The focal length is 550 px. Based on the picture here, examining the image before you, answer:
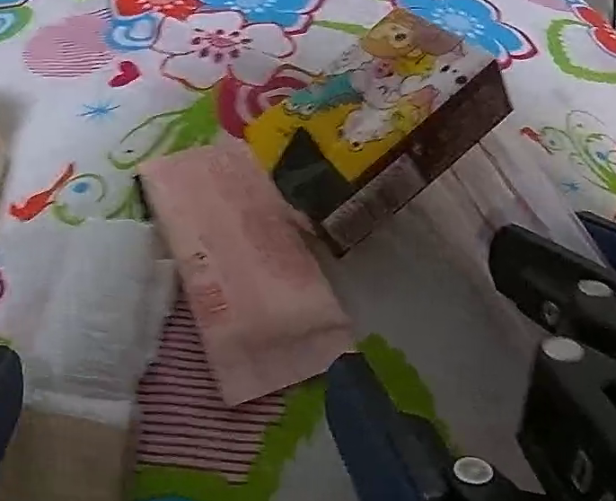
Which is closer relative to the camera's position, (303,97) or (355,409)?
(355,409)

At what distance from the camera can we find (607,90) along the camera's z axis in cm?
25.1

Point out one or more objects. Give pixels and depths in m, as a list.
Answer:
- red-striped cloth (199, 410): 0.140 m
- pink towel (244, 267): 0.159 m
- beige cloth (56, 491): 0.111 m

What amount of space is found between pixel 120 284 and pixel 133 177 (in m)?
0.055

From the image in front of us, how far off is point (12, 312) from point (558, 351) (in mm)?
148

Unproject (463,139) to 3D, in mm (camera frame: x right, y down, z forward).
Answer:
(47, -32, 158)

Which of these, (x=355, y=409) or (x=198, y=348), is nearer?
(x=355, y=409)

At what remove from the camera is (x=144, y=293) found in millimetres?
151

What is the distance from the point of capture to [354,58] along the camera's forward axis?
0.560 feet

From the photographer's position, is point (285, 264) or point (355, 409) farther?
point (285, 264)

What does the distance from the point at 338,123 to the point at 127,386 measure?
9.5 cm

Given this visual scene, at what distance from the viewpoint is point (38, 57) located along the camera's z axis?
0.236 m

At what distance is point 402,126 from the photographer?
5.94 inches

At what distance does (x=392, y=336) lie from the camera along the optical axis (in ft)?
0.522

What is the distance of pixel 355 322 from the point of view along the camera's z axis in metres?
0.161

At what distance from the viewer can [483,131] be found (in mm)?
160

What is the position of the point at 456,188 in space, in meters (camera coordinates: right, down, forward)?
(0.053, -0.021, 0.191)

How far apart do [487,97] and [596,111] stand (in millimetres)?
125
